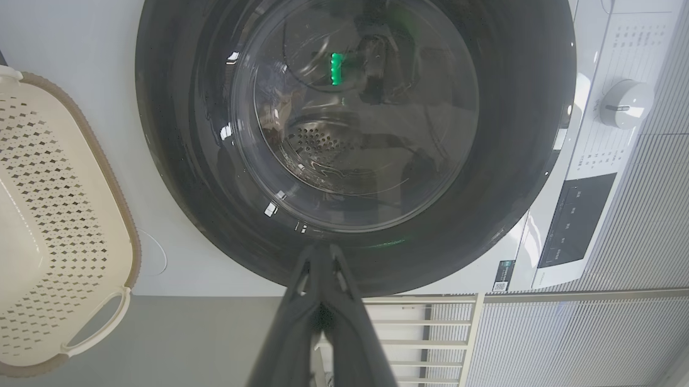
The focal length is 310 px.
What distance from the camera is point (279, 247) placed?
427 mm

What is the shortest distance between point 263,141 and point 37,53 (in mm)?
303

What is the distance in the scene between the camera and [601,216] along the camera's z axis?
1.501ft

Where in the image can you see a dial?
[623,104]

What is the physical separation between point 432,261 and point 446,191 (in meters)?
0.098

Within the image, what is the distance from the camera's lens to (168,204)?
1.507 feet

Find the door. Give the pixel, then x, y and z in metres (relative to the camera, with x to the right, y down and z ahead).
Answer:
[354, 255], at (0.016, 0.089, 0.432)

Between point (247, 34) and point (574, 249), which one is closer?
point (247, 34)

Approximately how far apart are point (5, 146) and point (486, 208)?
626mm

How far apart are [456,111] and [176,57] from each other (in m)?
0.322

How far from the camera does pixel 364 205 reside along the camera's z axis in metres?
0.437

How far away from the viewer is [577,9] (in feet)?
1.126

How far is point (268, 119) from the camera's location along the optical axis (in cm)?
41.1

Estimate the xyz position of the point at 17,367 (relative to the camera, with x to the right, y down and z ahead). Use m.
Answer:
(-0.320, 0.169, 0.257)

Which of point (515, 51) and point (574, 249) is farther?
point (574, 249)

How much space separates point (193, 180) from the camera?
385 millimetres

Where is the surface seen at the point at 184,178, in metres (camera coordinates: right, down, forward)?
(-0.202, -0.019, 0.383)

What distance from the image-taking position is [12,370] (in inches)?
9.91
